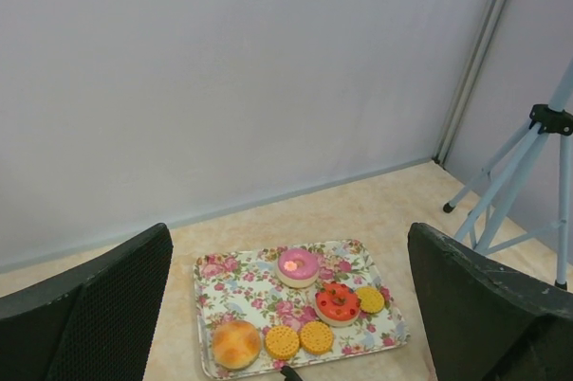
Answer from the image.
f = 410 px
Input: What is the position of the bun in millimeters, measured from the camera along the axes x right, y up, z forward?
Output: [-69, -208, 524]
